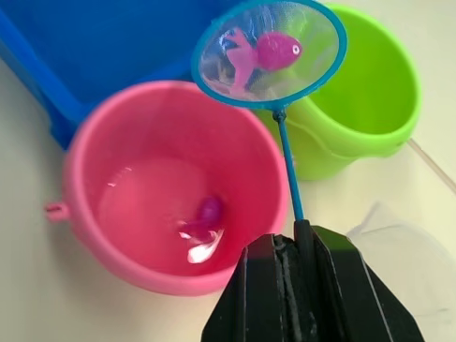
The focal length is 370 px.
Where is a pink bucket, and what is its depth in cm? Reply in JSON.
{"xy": [162, 147], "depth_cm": 24.5}
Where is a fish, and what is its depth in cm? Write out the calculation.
Location: (278, 51)
Edge pixels: (228, 59), (297, 59)
Size in pixels = 297 − 228 = 69 px
Actual size ≈ 3.3 cm
Distance = focal length × actual size / size in pixels = 370 × 3.3 / 69 = 17.7 cm
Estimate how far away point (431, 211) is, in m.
0.347
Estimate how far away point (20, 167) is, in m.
0.233
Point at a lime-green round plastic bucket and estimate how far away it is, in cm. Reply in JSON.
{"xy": [332, 136], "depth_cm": 22.9}
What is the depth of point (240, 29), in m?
0.177
